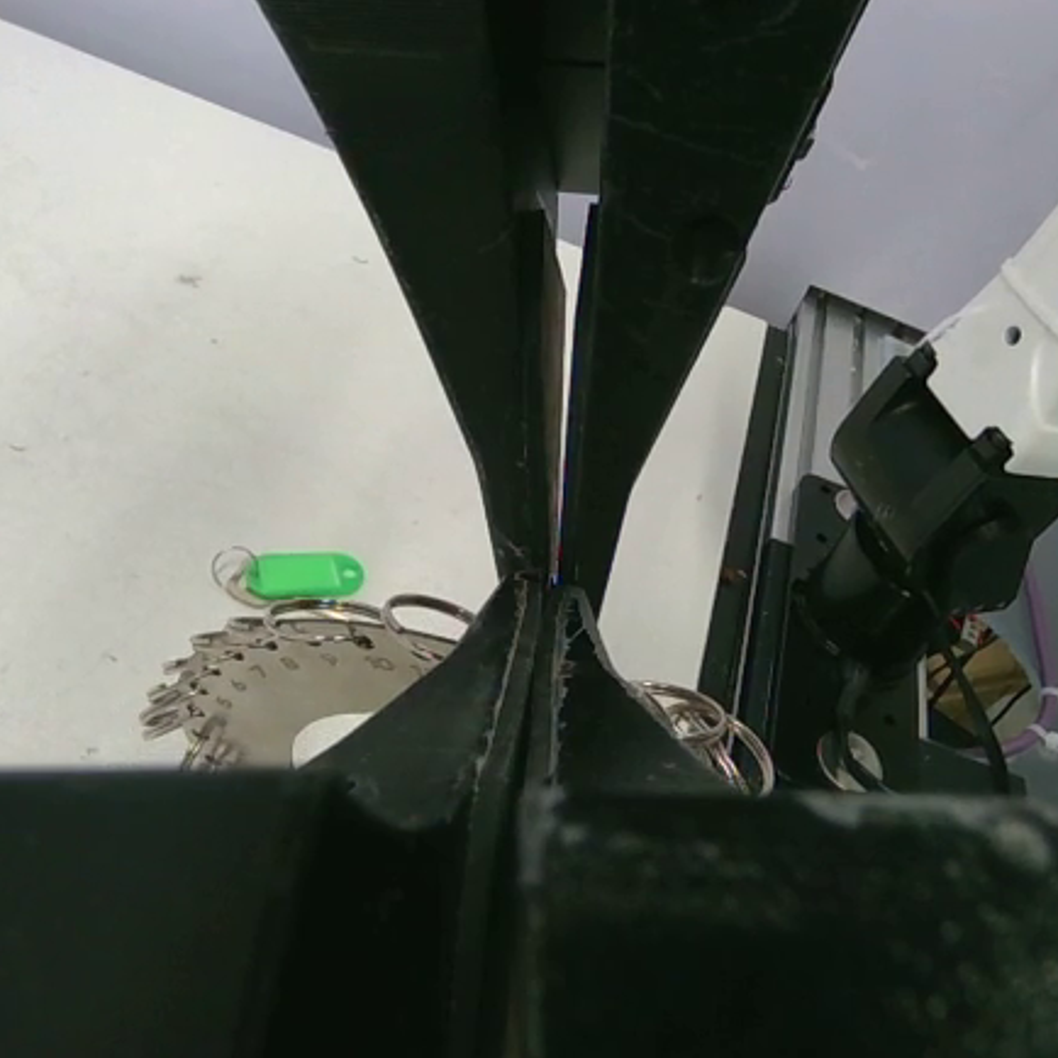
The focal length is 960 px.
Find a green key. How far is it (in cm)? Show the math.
Pixel: (281, 574)
Edge pixels: (247, 577), (364, 577)
Apparent span = 364 - 247 = 117 px
Real span ≈ 4.8 cm
Distance = focal length · real span / apparent span = 960 · 4.8 / 117 = 39.4 cm
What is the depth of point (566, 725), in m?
0.090
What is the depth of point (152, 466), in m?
0.424
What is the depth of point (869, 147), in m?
0.612
